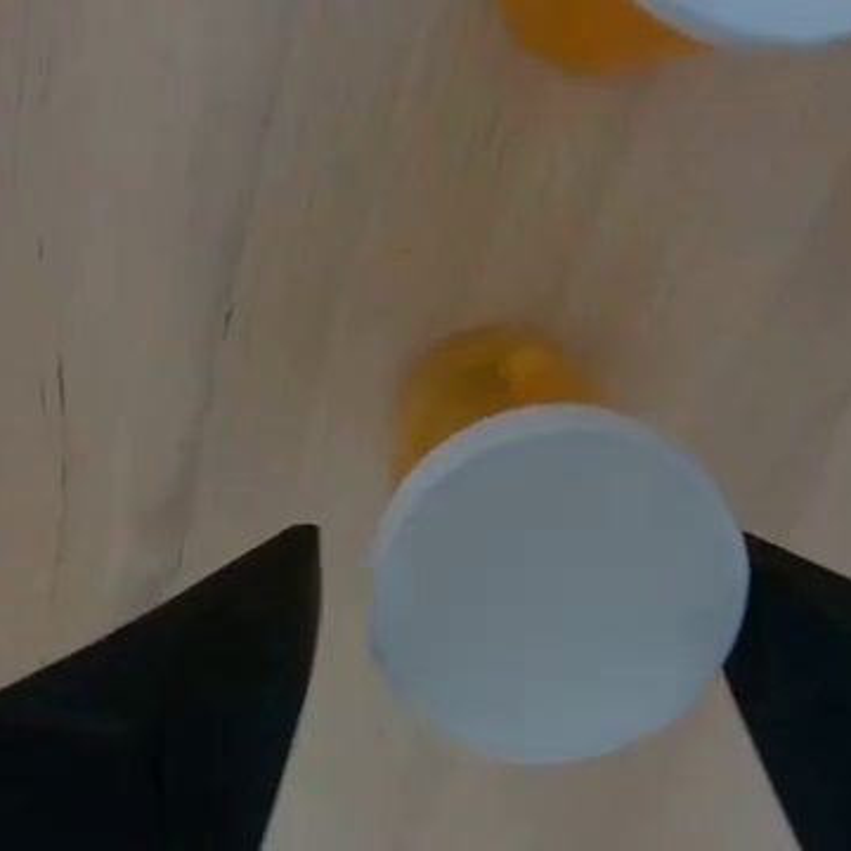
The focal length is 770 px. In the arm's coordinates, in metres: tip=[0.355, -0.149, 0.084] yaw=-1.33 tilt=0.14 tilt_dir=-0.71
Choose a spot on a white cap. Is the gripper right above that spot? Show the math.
White cap: pixel (561, 563)
Where the gripper would land: (525, 565)
Error right in the picture ≈ -0.001 m
Error up in the picture ≈ 0.009 m
Picture right, in the arm's axes = (cos(yaw), sin(yaw)) = (cos(-1.33), sin(-1.33)) = (0.238, -0.971)
Picture up, in the arm's axes = (-sin(yaw), cos(yaw)) = (0.971, 0.238)
Move = error right × picture right + error up × picture up = -0.001 × (0.238, -0.971) + 0.009 × (0.971, 0.238) = (0.009, 0.003) m
Target = tip + move = (0.355, -0.149) + (0.009, 0.003) = (0.364, -0.146) m
Length of the move = √(0.009² + 0.003²) = 0.009 m
Lined up (within 0.02 m)? 0.009 < 0.02, so yes
